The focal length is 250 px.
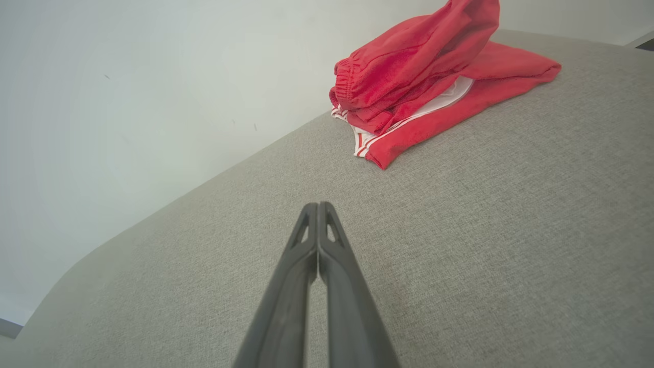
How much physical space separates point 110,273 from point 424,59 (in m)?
0.510

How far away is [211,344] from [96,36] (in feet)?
2.010

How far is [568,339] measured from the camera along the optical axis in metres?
0.114

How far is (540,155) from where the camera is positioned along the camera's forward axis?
0.181m

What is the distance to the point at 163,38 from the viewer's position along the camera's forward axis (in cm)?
46.9

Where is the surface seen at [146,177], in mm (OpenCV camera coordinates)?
(-468, -67, 630)

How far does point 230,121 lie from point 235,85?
8.3 centimetres

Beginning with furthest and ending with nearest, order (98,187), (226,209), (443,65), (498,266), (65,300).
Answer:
(98,187), (65,300), (226,209), (443,65), (498,266)

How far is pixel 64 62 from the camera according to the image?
46.5 cm

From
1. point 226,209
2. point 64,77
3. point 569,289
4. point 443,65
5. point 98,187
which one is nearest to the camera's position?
point 569,289

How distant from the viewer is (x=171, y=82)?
51.5 centimetres

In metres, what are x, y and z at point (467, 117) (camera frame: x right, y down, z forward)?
(0.133, -0.083, 0.237)

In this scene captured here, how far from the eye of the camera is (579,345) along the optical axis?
0.110 meters

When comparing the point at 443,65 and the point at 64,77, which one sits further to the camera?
the point at 64,77

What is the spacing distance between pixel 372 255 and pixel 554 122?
0.181 meters

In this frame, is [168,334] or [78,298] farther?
[78,298]

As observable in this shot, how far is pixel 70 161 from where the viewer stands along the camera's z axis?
57.9 cm

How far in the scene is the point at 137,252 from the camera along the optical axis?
374mm

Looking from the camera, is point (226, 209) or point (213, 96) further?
point (213, 96)

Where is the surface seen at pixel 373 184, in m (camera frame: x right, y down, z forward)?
(0.042, -0.018, 0.236)

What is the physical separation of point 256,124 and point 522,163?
53.9 cm

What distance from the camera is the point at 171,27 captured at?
46.0 centimetres

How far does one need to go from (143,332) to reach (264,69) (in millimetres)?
504
